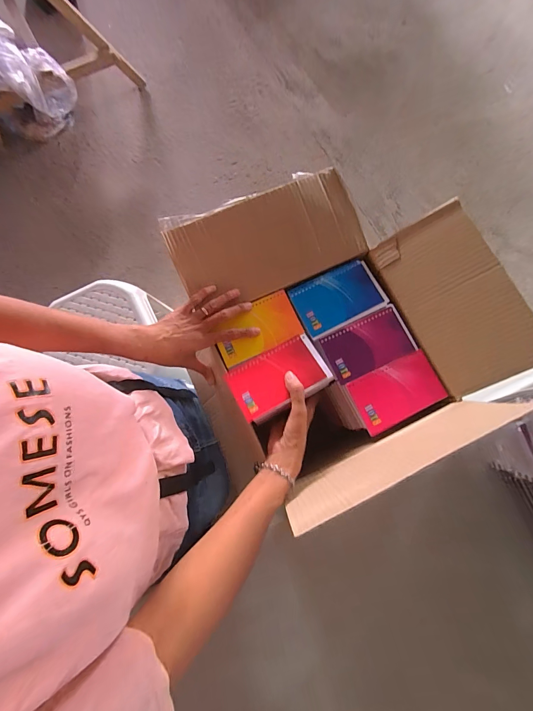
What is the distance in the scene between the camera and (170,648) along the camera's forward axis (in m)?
0.279

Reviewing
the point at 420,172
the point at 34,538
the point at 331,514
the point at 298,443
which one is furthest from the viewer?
the point at 420,172

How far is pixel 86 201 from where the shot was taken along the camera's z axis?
4.870ft

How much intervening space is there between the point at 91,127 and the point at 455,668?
2.126 m

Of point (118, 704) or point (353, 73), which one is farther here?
point (353, 73)

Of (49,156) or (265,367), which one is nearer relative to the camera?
(265,367)

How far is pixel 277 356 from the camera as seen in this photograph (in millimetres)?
490

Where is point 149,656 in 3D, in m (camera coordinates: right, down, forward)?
(-0.091, 0.235, 0.254)

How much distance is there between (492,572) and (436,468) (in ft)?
0.467

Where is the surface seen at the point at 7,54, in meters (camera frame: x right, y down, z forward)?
(-0.969, -1.125, 1.216)

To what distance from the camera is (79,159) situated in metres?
1.480

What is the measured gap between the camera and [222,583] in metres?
0.321

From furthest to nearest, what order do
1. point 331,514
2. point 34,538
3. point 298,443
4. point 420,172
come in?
point 420,172 → point 298,443 → point 331,514 → point 34,538

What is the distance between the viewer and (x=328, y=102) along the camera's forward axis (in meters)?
1.512

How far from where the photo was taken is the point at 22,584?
18.3 centimetres

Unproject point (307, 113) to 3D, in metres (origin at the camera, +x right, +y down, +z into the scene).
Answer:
(0.191, -1.134, 1.525)

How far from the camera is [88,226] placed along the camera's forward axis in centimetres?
147.6

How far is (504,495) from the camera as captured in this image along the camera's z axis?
473 millimetres

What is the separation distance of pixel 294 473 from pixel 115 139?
1.806 meters

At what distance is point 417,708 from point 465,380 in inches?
17.33

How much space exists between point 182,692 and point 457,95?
213.6 cm

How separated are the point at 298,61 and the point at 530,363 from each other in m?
1.874
